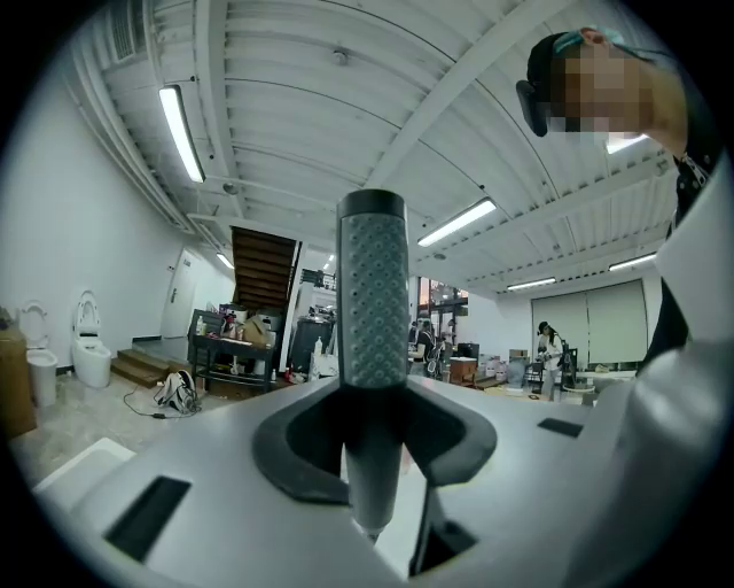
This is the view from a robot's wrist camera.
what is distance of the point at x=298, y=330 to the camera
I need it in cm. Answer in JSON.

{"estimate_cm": 273}

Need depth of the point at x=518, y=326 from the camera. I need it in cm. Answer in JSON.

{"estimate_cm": 437}

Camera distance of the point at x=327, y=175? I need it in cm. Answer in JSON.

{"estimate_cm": 172}

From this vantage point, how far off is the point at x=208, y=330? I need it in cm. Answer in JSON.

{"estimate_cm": 196}

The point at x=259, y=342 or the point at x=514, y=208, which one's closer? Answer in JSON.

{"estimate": "point at x=514, y=208"}

